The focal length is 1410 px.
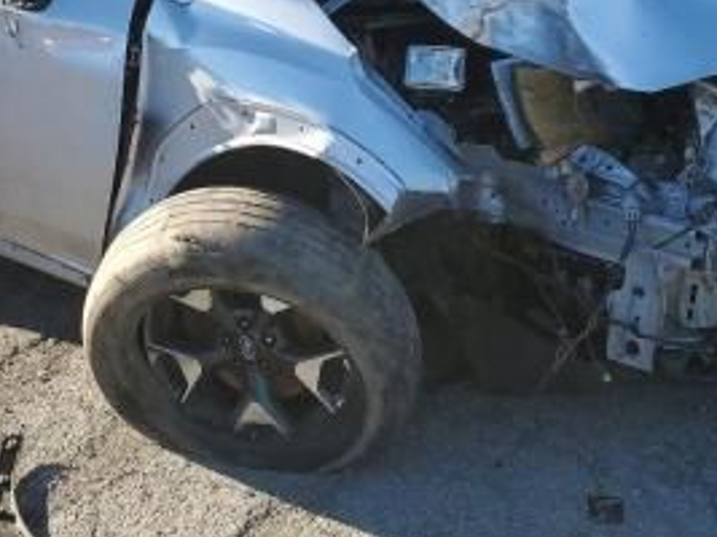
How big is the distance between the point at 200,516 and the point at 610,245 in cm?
116

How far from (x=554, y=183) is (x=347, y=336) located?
1.99ft

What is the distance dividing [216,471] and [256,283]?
0.56m

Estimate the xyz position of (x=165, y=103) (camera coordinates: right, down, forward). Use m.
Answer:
(-0.48, -0.41, 3.51)

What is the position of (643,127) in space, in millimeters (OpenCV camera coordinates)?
(720, -364, 3707)

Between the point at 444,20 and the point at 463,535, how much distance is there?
1.23m

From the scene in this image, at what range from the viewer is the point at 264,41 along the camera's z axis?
3372mm

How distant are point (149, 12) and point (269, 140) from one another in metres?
0.47

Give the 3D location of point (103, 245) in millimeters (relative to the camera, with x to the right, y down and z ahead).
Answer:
(-678, -57, 3724)

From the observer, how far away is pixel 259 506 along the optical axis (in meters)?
3.48

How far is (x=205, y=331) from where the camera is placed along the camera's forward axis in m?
3.57

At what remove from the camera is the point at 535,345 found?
363cm

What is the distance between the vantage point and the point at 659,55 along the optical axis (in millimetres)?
3393

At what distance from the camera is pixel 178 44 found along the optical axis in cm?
345

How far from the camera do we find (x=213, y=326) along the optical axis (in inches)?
139

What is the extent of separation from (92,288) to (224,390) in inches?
16.7

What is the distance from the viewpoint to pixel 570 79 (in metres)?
3.60

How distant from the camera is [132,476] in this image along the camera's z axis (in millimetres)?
3569
